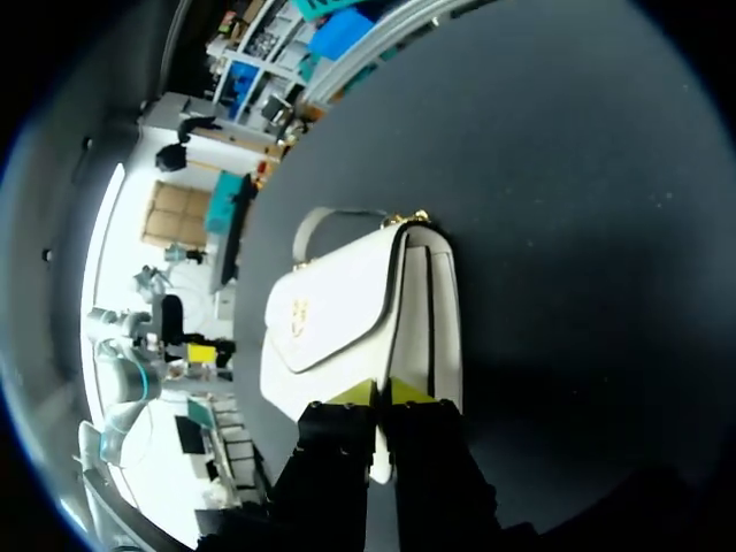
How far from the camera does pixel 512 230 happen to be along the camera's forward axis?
124mm

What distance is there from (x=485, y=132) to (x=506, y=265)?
0.331 feet

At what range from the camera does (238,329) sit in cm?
58.5

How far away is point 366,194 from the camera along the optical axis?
0.23 meters

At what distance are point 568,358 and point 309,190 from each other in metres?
0.37

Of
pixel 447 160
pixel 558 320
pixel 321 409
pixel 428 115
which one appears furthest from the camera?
pixel 428 115

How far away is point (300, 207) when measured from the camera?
357 mm

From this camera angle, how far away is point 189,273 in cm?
229.0

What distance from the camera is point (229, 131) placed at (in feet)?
7.83

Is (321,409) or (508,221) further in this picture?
(508,221)

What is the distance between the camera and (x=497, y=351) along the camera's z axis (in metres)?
0.12

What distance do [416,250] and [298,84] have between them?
314.0 centimetres

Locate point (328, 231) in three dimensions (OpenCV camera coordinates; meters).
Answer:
(-0.061, -0.063, 0.275)

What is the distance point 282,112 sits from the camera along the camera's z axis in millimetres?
1563

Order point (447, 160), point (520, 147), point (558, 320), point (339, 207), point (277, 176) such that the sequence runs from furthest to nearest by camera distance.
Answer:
1. point (277, 176)
2. point (339, 207)
3. point (447, 160)
4. point (520, 147)
5. point (558, 320)

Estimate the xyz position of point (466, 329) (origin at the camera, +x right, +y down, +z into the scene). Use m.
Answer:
(0.051, 0.026, 0.138)

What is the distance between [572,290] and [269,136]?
3.90m

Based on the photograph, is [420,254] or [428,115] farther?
[428,115]

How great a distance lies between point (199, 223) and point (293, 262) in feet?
10.43

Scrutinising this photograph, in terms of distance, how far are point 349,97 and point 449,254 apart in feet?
1.19

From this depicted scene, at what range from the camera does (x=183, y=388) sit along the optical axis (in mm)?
1299

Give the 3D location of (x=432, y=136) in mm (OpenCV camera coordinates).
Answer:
(45, -128, 177)

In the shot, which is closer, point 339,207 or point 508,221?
point 508,221
